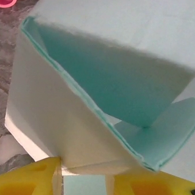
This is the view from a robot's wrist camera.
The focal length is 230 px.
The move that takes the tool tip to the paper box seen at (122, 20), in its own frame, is 9 mm right, 62 mm up and 15 mm back.
